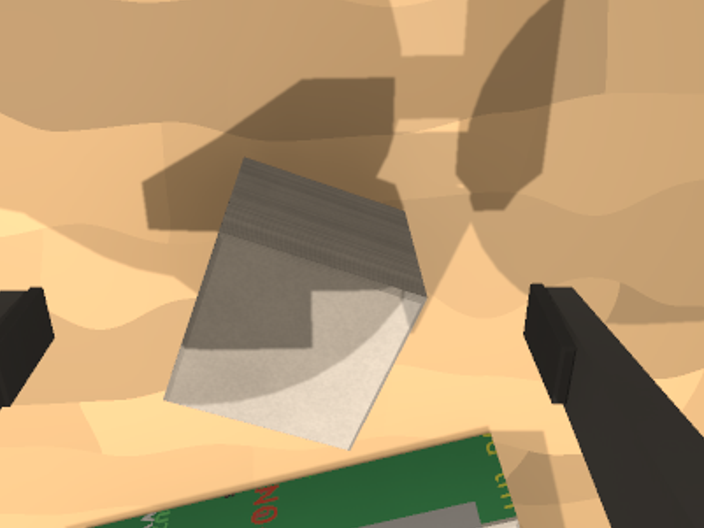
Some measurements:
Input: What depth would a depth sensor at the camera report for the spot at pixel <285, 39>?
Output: 132 mm
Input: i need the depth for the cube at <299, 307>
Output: 119 mm
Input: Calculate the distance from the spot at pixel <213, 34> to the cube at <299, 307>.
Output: 60 mm
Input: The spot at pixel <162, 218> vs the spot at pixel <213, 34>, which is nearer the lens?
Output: the spot at pixel <213, 34>
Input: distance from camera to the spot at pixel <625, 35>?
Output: 135 mm
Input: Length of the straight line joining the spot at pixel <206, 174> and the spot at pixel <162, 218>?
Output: 16 mm
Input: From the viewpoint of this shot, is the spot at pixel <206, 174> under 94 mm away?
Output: no
